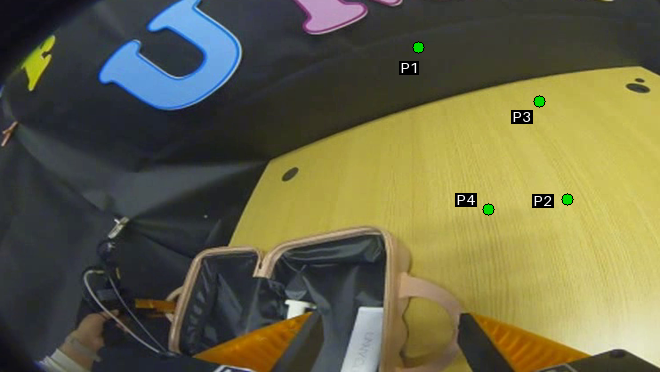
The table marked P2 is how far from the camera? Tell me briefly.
Around 9.7 inches.
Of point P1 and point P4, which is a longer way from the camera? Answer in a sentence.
Point P1 is further away.
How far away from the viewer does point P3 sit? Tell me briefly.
About 15.4 inches.
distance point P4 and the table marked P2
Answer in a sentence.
It's about 4.7 inches.
